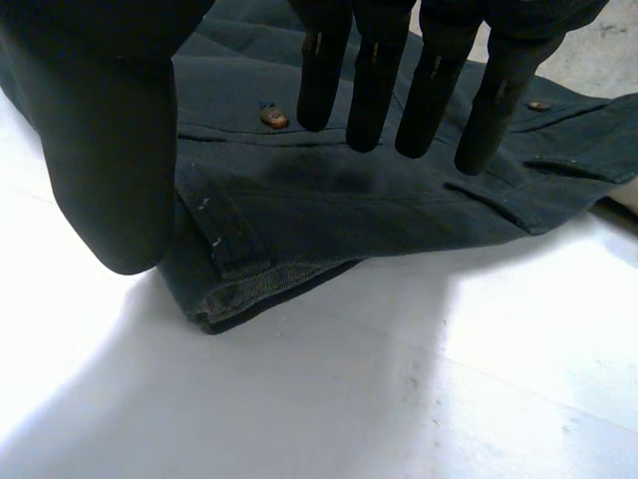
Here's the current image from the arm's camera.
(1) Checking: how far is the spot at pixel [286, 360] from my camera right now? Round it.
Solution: 12 cm
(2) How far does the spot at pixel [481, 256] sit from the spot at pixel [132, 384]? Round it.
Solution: 15 cm
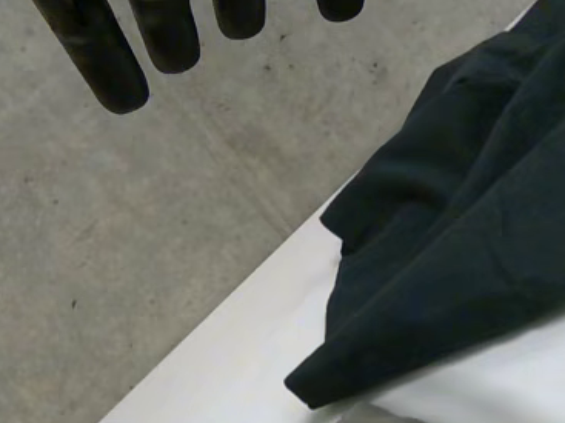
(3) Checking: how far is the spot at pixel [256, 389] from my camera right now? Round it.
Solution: 43 cm
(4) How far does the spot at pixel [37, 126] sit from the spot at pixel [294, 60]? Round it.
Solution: 27 cm
